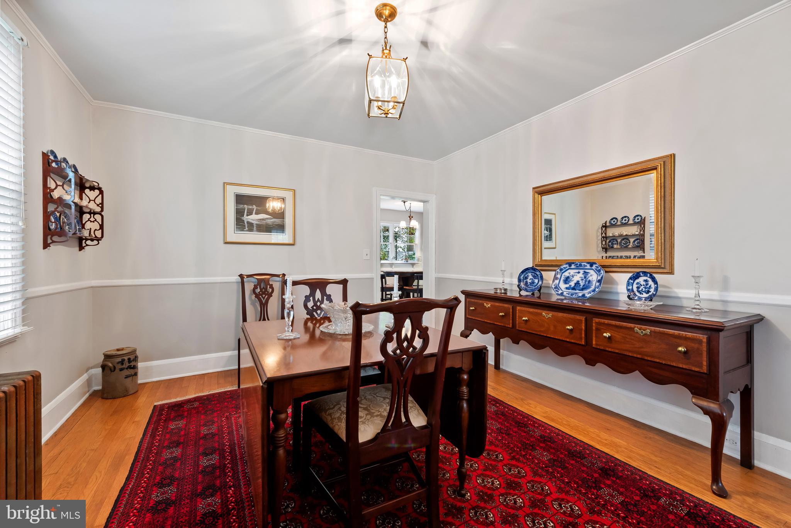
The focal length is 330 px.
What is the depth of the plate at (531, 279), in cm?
297.4
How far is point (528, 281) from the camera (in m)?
2.958
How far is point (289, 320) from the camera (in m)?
1.693
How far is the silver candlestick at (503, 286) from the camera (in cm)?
316.7
